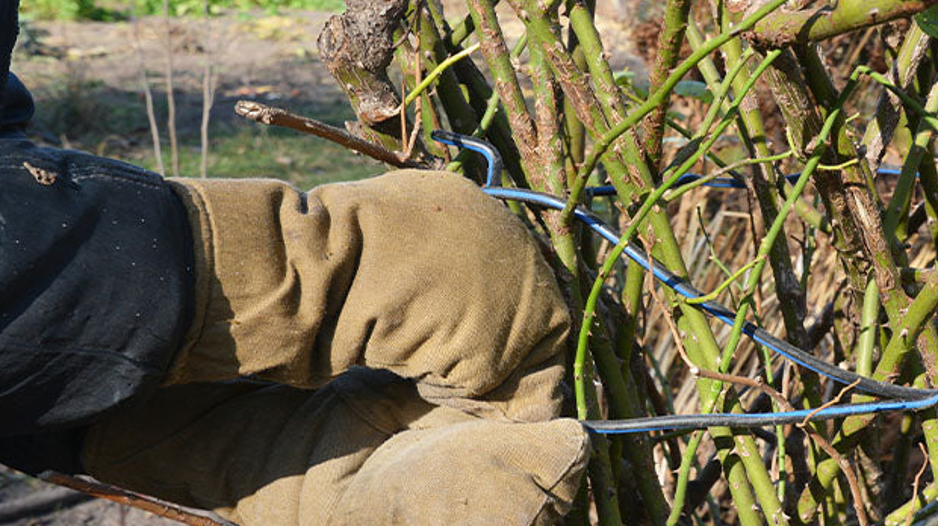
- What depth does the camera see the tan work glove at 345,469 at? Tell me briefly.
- 80.3 centimeters.
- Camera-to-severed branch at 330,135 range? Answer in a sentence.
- The depth is 86.3 centimeters.
